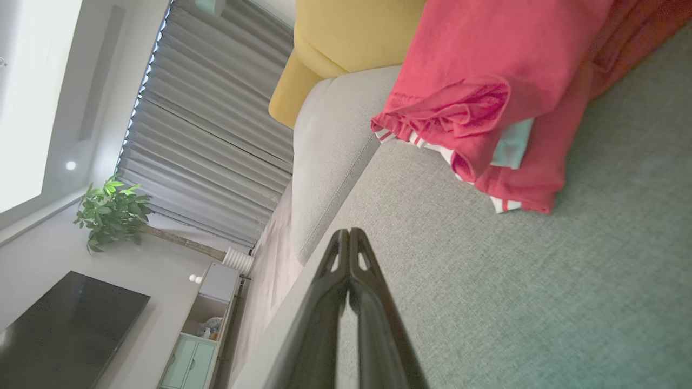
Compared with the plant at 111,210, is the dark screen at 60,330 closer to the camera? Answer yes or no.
yes
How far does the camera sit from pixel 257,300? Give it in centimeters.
approximately 238.4 centimeters
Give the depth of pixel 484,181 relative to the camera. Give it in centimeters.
approximately 15.1 centimeters
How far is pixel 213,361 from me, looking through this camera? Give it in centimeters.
approximately 209.6 centimeters
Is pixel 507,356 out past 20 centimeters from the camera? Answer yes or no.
no
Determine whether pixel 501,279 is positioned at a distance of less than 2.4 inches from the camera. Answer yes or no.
no
